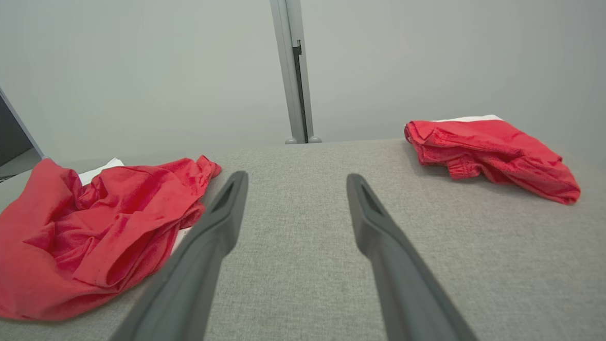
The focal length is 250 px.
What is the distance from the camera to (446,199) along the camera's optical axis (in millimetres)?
258

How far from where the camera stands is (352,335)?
16.4 cm

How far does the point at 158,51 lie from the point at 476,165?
0.745 m

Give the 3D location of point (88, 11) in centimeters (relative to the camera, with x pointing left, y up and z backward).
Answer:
(55.4, 41.0, -60.3)

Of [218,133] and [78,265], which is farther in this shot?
[218,133]

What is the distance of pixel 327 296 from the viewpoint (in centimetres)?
18.7

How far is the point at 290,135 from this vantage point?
72.2 centimetres

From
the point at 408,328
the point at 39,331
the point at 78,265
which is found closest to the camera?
the point at 408,328

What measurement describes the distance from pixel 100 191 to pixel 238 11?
0.491 m

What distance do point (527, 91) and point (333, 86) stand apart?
45.9cm

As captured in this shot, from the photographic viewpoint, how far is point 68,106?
30.14 inches

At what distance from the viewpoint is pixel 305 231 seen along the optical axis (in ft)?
0.788

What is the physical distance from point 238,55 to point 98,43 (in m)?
0.399

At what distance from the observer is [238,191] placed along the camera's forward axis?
0.091m

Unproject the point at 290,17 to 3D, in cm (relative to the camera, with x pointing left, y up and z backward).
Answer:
(2.9, 35.4, -56.6)

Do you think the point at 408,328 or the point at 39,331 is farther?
the point at 39,331

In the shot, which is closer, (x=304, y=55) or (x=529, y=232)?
(x=529, y=232)

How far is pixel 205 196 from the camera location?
306mm

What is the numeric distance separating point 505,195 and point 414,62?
0.431 meters

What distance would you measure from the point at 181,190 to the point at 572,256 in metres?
0.360

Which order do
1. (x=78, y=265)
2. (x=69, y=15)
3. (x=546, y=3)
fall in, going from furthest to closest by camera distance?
(x=69, y=15), (x=546, y=3), (x=78, y=265)

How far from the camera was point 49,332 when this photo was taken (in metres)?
0.185

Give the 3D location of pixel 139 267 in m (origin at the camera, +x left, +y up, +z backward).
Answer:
(0.141, -0.084, -0.212)
